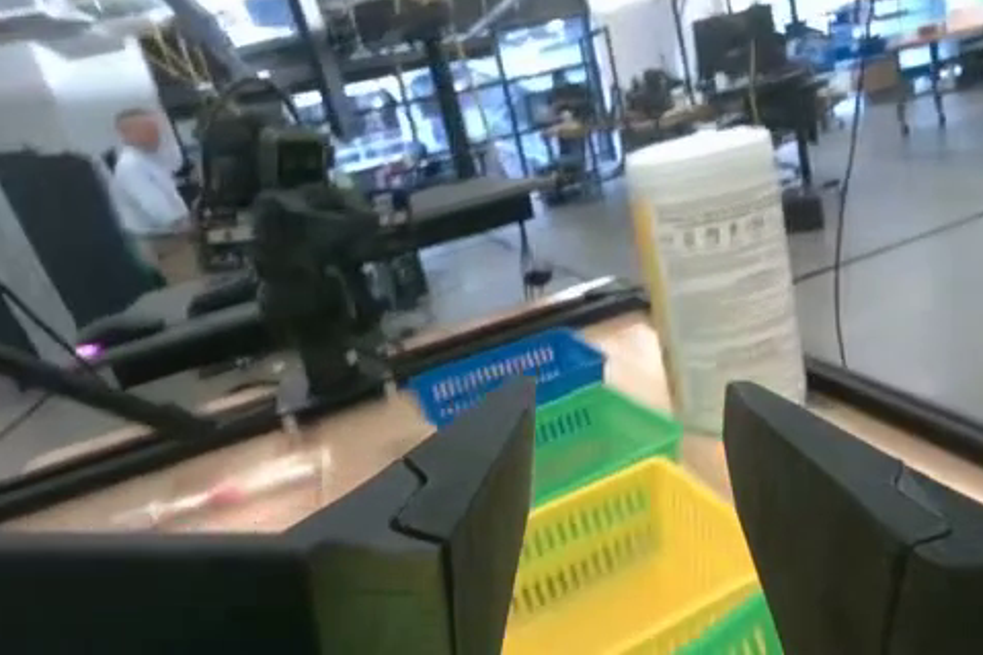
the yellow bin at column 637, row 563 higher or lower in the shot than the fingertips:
lower
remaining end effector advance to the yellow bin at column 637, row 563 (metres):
0.192
